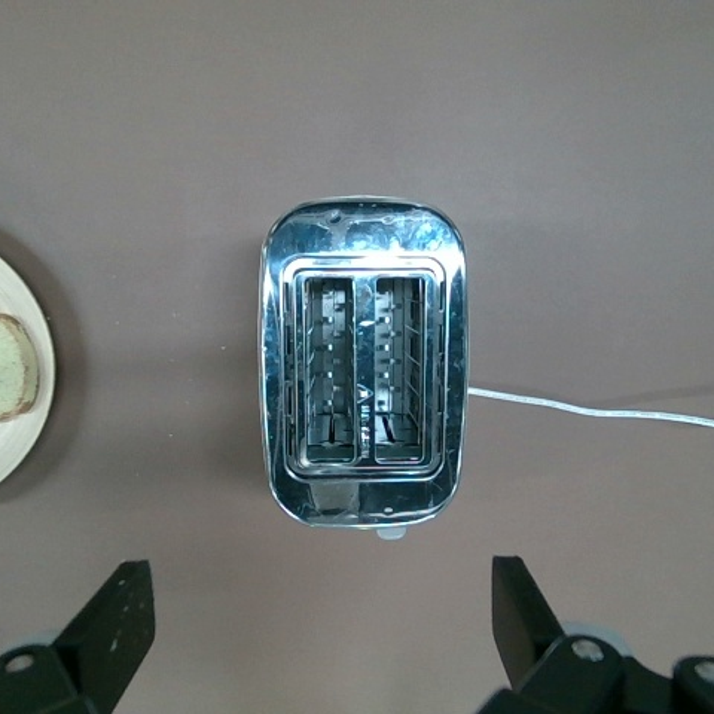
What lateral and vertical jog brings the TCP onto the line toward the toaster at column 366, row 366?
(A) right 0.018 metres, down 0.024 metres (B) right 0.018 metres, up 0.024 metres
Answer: B
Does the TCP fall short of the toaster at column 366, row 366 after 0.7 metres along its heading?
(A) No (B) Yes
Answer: A
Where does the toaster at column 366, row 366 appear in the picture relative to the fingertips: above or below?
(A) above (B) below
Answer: A
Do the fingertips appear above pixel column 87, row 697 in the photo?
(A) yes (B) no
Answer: A
